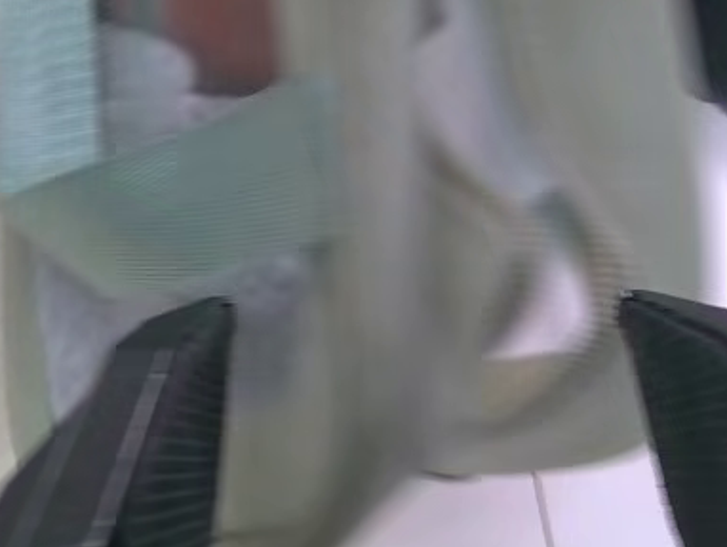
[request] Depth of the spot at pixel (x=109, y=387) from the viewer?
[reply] 7.1 centimeters or so.
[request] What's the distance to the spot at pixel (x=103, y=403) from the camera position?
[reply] Maybe 6.9 centimeters.
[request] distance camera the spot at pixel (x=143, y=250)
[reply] Roughly 11.4 centimeters.
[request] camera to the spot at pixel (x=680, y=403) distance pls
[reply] Roughly 8.3 centimeters from the viewpoint.
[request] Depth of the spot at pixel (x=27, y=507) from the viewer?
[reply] It's about 6.0 centimeters away.
